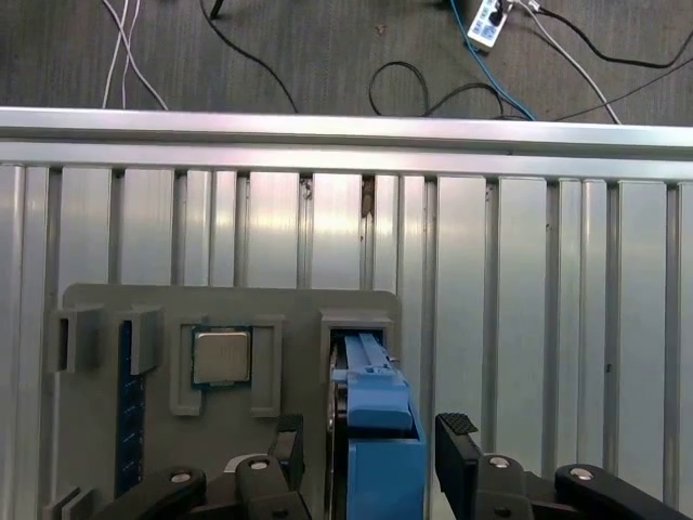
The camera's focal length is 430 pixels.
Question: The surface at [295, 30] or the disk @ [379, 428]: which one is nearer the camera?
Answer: The disk @ [379, 428]

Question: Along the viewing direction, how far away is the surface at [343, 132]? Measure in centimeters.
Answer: Approximately 27 centimeters

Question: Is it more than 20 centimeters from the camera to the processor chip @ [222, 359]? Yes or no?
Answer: Yes

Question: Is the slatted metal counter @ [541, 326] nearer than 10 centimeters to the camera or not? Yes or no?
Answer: No

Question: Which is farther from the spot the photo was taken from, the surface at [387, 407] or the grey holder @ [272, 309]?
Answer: The grey holder @ [272, 309]

